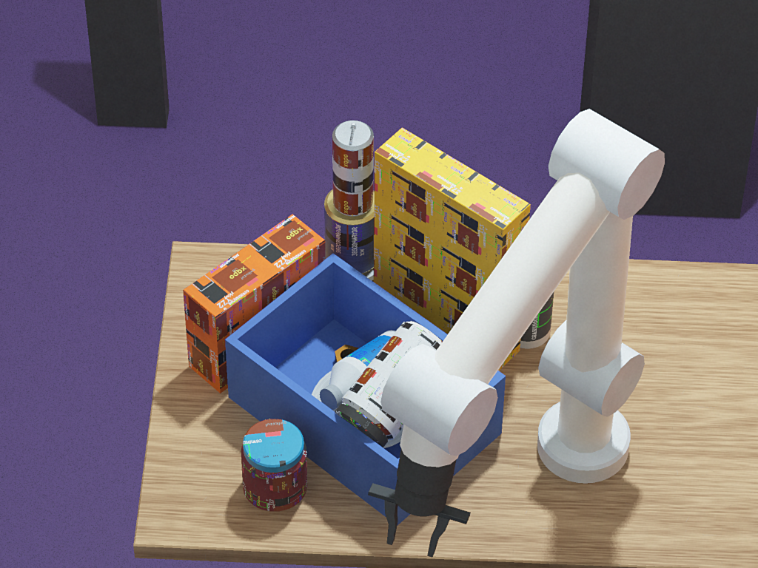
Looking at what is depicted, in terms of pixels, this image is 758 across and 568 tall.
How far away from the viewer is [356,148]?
11.265ft

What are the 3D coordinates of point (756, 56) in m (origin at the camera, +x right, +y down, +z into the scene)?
(0.639, -0.386, 4.558)

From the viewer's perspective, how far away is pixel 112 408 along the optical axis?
180.48 inches

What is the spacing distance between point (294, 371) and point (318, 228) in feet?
4.345

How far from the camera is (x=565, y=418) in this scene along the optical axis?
3394 mm

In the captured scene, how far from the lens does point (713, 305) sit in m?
3.629

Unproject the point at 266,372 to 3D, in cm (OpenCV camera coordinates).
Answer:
(-14.3, 11.2, 340.2)

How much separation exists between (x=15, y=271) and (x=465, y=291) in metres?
1.518

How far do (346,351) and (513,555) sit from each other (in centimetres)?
38.0

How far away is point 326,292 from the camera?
139.68 inches

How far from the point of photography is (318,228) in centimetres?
485.2

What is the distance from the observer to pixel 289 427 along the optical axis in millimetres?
3369

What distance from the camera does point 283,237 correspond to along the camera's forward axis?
3.494 meters

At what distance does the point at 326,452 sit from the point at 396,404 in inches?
16.17

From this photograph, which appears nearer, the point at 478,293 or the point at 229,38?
the point at 478,293

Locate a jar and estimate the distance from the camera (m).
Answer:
(274,465), 3.330 m

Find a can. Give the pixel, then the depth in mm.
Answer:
(352, 168), 3460 mm

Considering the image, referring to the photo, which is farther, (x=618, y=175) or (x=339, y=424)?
(x=339, y=424)

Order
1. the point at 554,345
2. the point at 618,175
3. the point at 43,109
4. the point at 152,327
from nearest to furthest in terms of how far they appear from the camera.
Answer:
the point at 618,175 < the point at 554,345 < the point at 152,327 < the point at 43,109
